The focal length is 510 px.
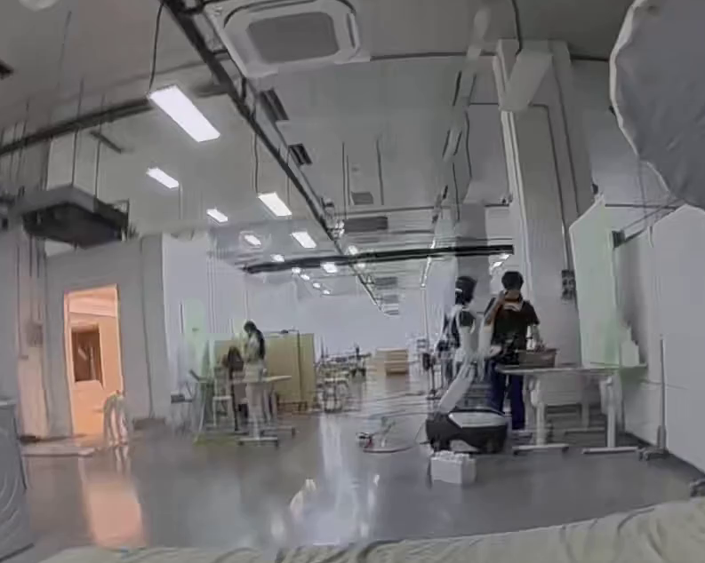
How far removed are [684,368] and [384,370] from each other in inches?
188.32

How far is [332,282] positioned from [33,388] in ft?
16.37

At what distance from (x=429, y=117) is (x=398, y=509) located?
22.487 ft

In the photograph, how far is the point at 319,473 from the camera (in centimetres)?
395.6

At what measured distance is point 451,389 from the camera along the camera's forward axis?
14.209 feet

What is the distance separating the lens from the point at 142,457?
16.845 ft

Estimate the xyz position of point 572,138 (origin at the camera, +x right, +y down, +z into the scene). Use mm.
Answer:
(2826, -1990, 6208)

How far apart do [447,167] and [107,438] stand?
6.70 m

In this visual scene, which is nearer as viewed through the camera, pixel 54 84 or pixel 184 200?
pixel 54 84

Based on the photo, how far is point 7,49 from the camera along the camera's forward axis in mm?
5276

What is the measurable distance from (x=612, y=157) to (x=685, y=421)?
4.65 m

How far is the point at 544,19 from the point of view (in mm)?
5811

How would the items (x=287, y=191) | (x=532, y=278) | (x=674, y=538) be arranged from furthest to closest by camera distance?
(x=287, y=191)
(x=532, y=278)
(x=674, y=538)

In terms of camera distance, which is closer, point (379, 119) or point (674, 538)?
point (674, 538)

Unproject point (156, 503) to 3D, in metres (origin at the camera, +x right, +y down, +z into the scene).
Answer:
(-1.501, 1.599, 3.345)

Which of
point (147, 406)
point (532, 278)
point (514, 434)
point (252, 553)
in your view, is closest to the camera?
point (252, 553)

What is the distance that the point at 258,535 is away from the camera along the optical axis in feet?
8.51

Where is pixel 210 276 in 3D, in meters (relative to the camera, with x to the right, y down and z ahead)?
(-2.329, -0.131, 8.184)

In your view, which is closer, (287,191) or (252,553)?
(252,553)

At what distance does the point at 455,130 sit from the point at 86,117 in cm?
529.3

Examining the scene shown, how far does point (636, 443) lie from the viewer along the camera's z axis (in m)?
3.71

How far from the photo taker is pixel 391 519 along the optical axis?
104.42 inches

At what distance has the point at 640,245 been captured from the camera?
368.1cm
